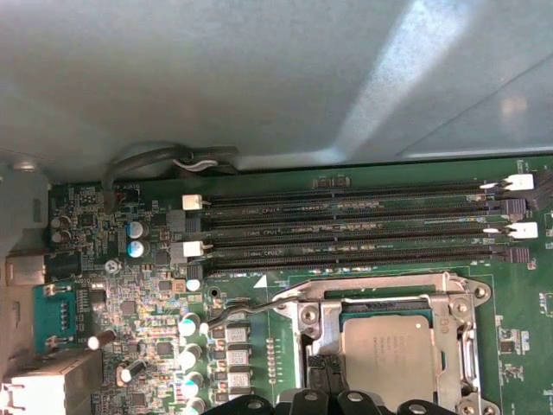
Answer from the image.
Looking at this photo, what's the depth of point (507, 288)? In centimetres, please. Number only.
16.0

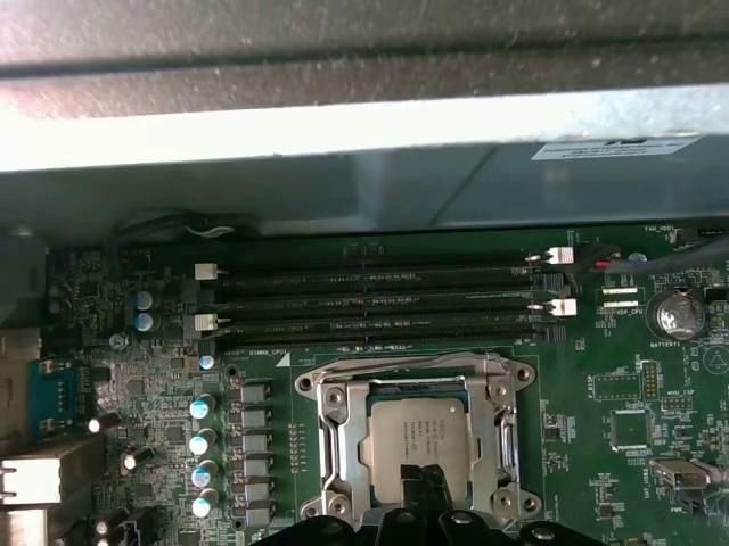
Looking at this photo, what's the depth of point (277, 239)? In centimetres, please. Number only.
19.8

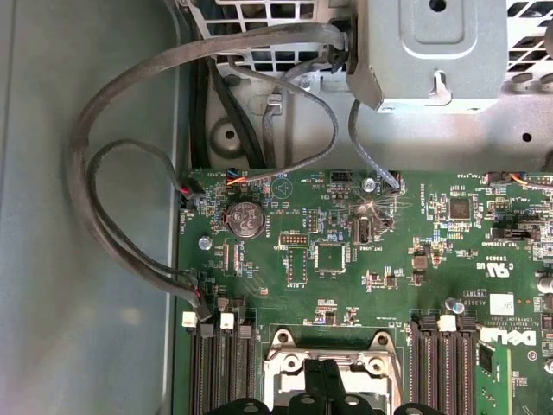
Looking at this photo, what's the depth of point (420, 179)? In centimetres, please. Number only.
19.8

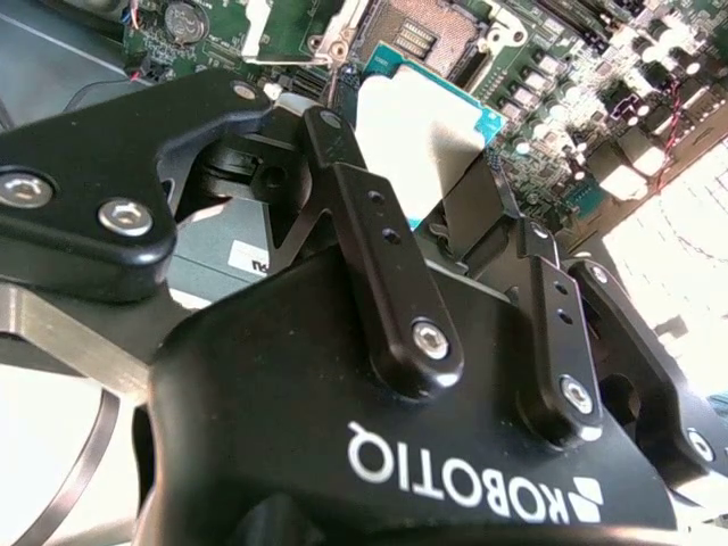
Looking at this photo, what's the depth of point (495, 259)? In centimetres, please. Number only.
11.5

